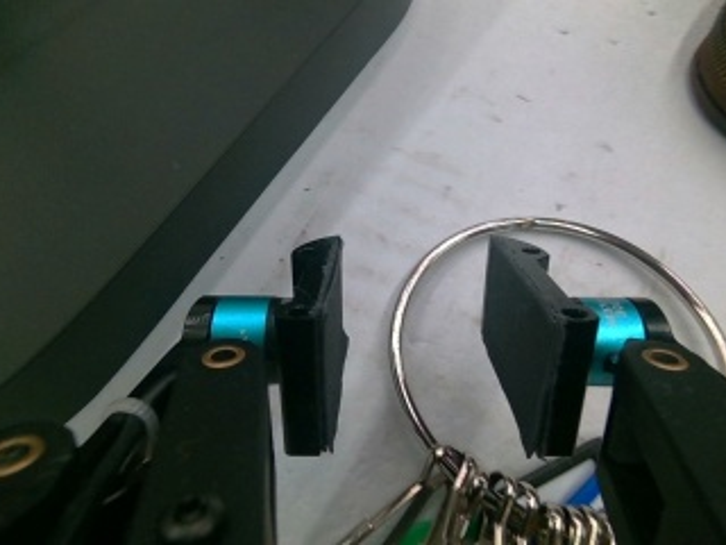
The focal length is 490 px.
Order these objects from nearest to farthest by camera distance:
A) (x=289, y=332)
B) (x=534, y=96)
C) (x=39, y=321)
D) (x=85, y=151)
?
(x=289, y=332)
(x=39, y=321)
(x=85, y=151)
(x=534, y=96)

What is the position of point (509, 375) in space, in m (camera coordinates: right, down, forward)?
(0.028, 0.020, 0.095)

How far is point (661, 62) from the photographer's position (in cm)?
18.4

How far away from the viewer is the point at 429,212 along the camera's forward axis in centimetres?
14.9

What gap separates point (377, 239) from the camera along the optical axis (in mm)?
143

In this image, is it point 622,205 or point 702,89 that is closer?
point 622,205

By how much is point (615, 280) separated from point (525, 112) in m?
0.07

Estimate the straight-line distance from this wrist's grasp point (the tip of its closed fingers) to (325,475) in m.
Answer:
0.04

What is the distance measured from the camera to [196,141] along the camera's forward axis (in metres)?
0.15

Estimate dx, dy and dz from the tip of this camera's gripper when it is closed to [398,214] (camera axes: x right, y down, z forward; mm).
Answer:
(-1, -25, 34)

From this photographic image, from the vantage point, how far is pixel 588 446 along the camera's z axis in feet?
0.36

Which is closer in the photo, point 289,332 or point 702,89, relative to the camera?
point 289,332

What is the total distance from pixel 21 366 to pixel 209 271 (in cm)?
5.1

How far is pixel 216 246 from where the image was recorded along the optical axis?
0.448ft

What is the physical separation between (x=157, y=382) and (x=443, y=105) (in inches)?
5.21

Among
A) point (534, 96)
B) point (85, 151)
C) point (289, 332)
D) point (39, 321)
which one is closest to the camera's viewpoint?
point (289, 332)

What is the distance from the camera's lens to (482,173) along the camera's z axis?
0.512 ft

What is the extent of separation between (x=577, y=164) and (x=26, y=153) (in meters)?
0.17

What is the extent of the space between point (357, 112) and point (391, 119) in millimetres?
12

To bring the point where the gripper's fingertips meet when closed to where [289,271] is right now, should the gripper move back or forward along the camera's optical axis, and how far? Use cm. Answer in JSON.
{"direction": "forward", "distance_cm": 2.4}

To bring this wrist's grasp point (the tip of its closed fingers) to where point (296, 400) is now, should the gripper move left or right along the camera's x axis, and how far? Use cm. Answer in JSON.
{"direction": "left", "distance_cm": 2.3}

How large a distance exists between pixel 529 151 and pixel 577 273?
0.148 feet

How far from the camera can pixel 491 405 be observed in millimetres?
125

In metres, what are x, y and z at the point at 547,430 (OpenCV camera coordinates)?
(0.030, 0.025, 0.079)

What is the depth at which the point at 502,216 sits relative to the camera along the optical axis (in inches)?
5.90

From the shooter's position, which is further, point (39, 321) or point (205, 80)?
point (205, 80)

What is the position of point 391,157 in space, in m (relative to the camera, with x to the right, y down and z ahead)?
(0.009, -0.036, 0.157)
